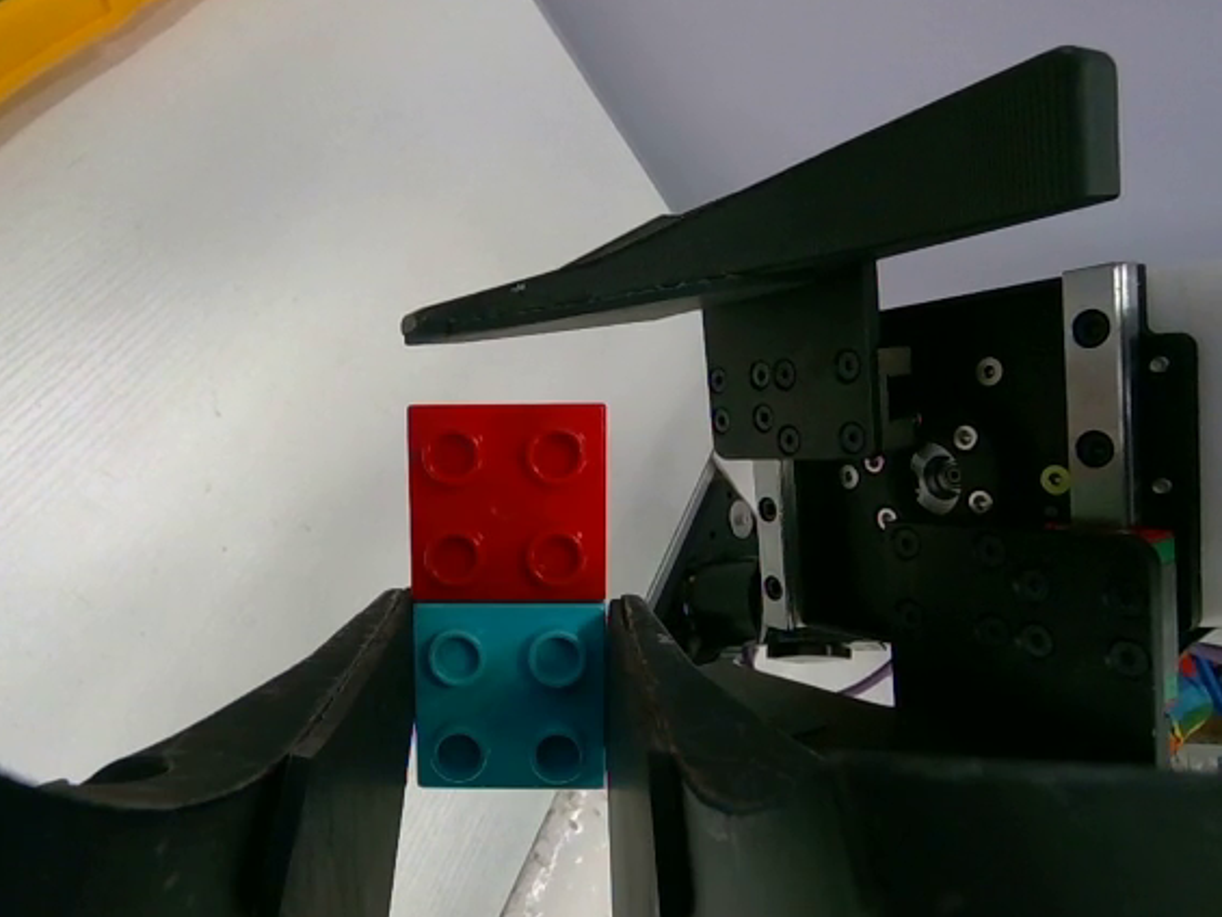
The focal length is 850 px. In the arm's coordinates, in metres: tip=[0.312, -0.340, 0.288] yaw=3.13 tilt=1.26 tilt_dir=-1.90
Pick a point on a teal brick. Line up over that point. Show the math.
Teal brick: pixel (511, 695)
Spot straight below the gripper: (503, 613)
Offset right in the image ≈ -0.007 m
Offset up in the image ≈ -0.014 m
Image right, in the arm's axes = (cos(yaw), sin(yaw)) = (cos(3.13), sin(3.13)) = (-1.000, 0.012)
Image up, in the arm's axes = (-sin(yaw), cos(yaw)) = (-0.012, -1.000)
Move = offset right * image right + offset up * image up = -0.007 * (-1.000, 0.012) + (-0.014) * (-0.012, -1.000) = (0.007, 0.014) m
New position = tip + move = (0.312, -0.340) + (0.007, 0.014) = (0.319, -0.326) m
Length of the move = sqrt(0.007^2 + 0.014^2) = 0.016 m
Lined up before moving (within 0.02 m)? 0.016 < 0.02, so yes
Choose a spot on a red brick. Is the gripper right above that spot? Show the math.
Red brick: pixel (511, 502)
Spot straight below the gripper: (503, 613)
Offset right in the image ≈ -0.013 m
Offset up in the image ≈ 0.015 m
Image right, in the arm's axes = (cos(yaw), sin(yaw)) = (cos(3.13), sin(3.13)) = (-1.000, 0.012)
Image up, in the arm's axes = (-sin(yaw), cos(yaw)) = (-0.012, -1.000)
Move = offset right * image right + offset up * image up = -0.013 * (-1.000, 0.012) + 0.015 * (-0.012, -1.000) = (0.013, -0.015) m
New position = tip + move = (0.312, -0.340) + (0.013, -0.015) = (0.325, -0.355) m
Length of the move = sqrt(0.013^2 + (-0.015)^2) = 0.01985 m
Lined up (within 0.02 m)? 0.01985 < 0.02, so yes
